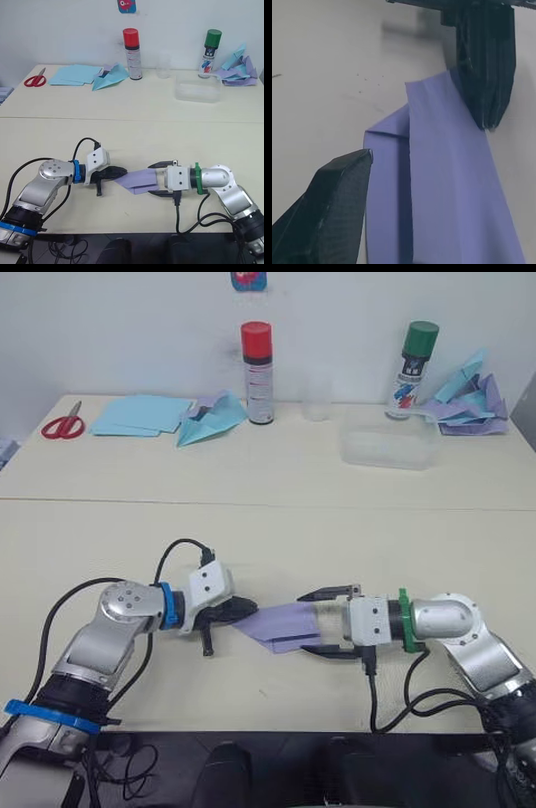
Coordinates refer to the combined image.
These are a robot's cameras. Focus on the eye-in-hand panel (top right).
Question: please estimate depth for the spot at (291, 229)
A: 6.5cm B: 3.7cm
Answer: A

Question: Find the distance between the spot at (345, 135) and the spot at (316, 213).
A: 4.2cm B: 8.9cm
Answer: B

Question: what is distance of the spot at (316, 213) to the camera
A: 6.8cm B: 4.5cm
Answer: A

Question: What's the distance to the spot at (282, 83) from the camera position?
A: 16.0cm B: 6.4cm C: 10.1cm
Answer: A

Question: Is the gap between the camera and the spot at (345, 135) smaller than 10cm?
A: No B: Yes
Answer: A

Question: What depth would a depth sensor at the camera report for the spot at (387, 146)?
A: 28.9cm B: 54.4cm C: 8.1cm D: 15.3cm
Answer: D

